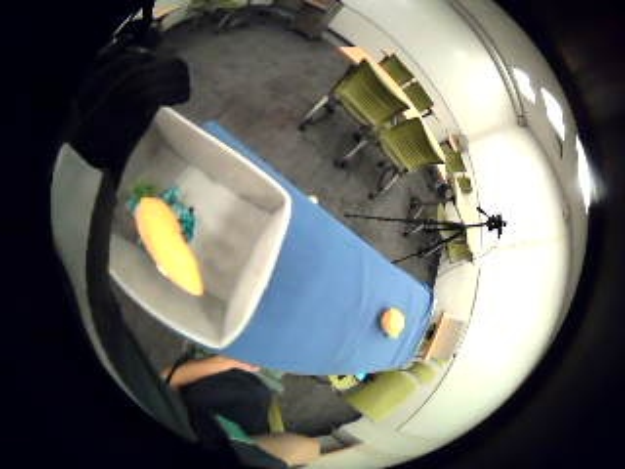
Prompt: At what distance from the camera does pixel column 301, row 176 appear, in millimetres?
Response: 1326

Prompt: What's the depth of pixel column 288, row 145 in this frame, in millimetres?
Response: 1298

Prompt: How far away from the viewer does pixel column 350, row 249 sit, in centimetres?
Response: 44.4

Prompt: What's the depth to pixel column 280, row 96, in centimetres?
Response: 133.5

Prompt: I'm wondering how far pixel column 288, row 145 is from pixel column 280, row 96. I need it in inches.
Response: 29.9

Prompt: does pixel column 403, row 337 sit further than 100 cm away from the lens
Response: No.

